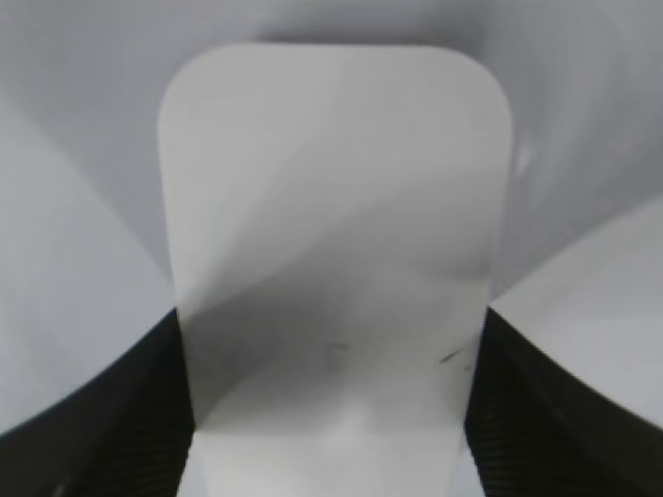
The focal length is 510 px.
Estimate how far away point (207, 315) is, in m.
0.098
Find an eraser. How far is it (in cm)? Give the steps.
Pixel: (332, 206)
Opposite edges: (172, 270), (489, 270)
Span in pixels = 489 - 172 = 317 px
Actual span ≈ 5.9 cm
Depth = focal length * actual span / span in pixels = 510 * 5.9 / 317 = 9.5 cm
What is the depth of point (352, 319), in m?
0.098
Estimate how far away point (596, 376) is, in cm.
13.8
